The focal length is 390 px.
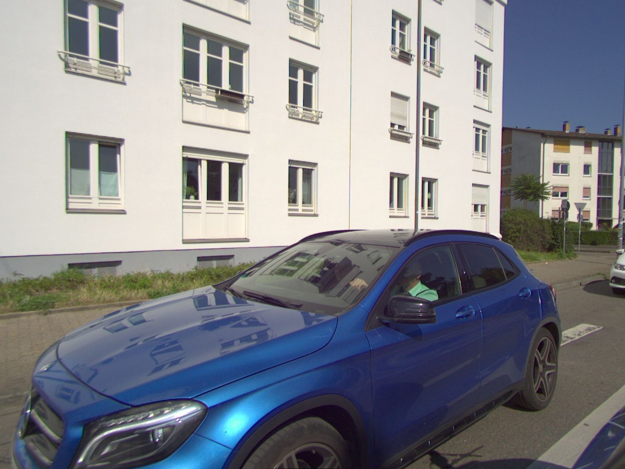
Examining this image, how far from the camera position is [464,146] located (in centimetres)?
1679

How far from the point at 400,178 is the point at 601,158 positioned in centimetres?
4897

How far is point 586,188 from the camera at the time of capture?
4971 centimetres

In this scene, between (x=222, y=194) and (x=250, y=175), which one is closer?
(x=250, y=175)

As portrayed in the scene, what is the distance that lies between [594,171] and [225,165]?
5436 centimetres

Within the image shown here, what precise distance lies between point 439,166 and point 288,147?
744 cm

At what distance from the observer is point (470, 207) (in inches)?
680

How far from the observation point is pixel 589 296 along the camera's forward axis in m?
9.18

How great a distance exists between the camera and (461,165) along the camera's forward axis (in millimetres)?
16716

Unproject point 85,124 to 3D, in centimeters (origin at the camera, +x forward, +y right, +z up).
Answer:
(801, -473, 220)

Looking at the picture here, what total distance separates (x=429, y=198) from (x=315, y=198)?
5.84 metres

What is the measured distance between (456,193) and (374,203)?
5.07m

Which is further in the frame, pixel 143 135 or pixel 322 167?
pixel 322 167

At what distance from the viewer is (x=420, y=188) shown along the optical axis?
15005 millimetres

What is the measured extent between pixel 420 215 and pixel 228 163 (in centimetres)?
754

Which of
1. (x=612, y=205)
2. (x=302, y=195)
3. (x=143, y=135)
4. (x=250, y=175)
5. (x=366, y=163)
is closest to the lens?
(x=143, y=135)

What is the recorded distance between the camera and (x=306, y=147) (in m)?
11.5

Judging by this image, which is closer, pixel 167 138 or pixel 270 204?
pixel 167 138

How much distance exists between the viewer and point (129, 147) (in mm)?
8546

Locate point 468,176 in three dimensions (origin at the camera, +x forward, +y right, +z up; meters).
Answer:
(17.12, 6.87, 2.44)

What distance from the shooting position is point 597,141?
49.8 meters

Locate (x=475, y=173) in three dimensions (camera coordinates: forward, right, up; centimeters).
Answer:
(1733, 729, 261)

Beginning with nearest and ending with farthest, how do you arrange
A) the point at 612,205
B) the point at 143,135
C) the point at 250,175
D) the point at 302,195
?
the point at 143,135, the point at 250,175, the point at 302,195, the point at 612,205
